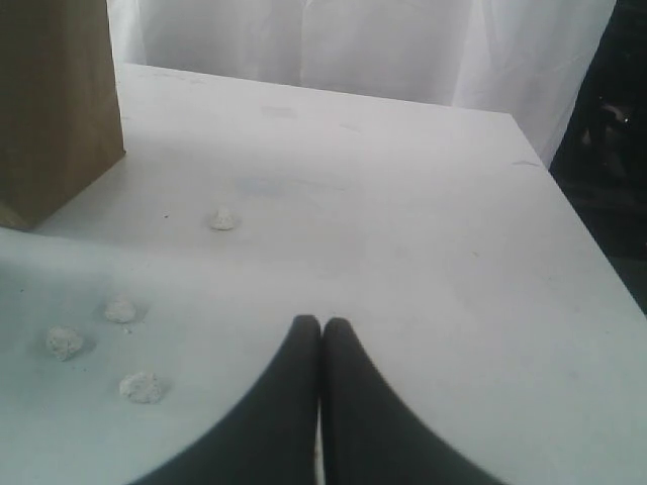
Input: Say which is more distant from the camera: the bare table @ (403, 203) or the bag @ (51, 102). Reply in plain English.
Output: Given the bare table @ (403, 203) and the bag @ (51, 102), the farther one from the lens is the bare table.
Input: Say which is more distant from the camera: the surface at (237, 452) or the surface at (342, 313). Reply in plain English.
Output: Given the surface at (237, 452) and the surface at (342, 313), the farther one from the lens is the surface at (342, 313).
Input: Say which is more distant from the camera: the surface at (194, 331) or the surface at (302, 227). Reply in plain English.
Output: Given the surface at (194, 331) and the surface at (302, 227), the farther one from the lens is the surface at (302, 227).
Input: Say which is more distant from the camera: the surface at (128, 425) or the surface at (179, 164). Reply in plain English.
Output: Given the surface at (128, 425) and the surface at (179, 164), the farther one from the lens is the surface at (179, 164).
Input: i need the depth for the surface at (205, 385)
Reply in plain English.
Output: Measured from the camera, the surface at (205, 385) is 297 mm away.
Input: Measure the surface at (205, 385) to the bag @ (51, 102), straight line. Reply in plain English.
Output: Measured in 3D, the distance from the surface at (205, 385) to the bag @ (51, 102) is 246 mm.
